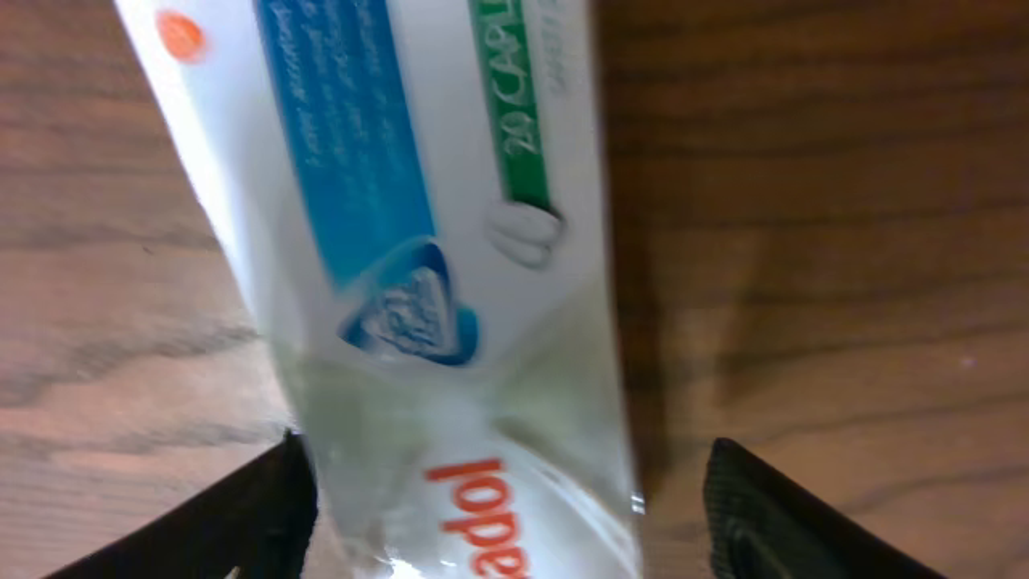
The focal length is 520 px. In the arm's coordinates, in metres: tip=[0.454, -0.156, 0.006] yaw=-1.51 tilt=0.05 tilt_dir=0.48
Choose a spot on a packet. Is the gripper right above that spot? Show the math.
Packet: pixel (383, 127)
Going straight down, the gripper lands at: (508, 478)
Gap right in the picture: about -0.014 m
Gap up in the picture: about 0.063 m
Picture right, in the arm's axes = (cos(yaw), sin(yaw)) = (cos(-1.51), sin(-1.51)) = (0.061, -0.998)
Picture up, in the arm's axes = (-sin(yaw), cos(yaw)) = (0.998, 0.061)
Move = gap right * picture right + gap up * picture up = -0.014 * (0.061, -0.998) + 0.063 * (0.998, 0.061) = (0.062, 0.018) m
Goal = tip + move = (0.454, -0.156) + (0.062, 0.018) = (0.516, -0.138) m
Distance to move = sqrt(0.062^2 + 0.018^2) = 0.065 m
Lined up (within 0.02 m)? 0.065 >= 0.02, so no
